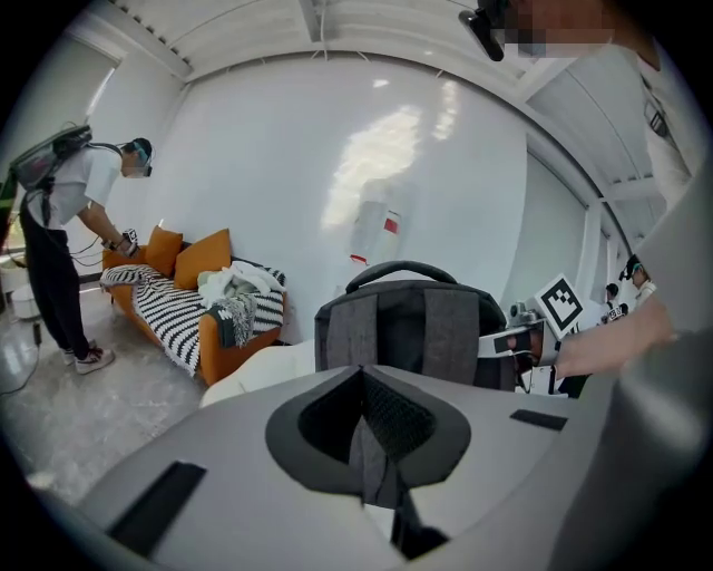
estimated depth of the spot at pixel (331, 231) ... 42.1 in
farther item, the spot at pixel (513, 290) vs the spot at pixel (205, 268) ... the spot at pixel (513, 290)
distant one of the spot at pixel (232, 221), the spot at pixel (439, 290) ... the spot at pixel (232, 221)
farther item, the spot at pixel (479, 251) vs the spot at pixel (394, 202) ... the spot at pixel (479, 251)
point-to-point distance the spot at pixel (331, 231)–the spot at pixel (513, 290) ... 58.6 in
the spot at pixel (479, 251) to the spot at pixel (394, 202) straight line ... 30.2 in
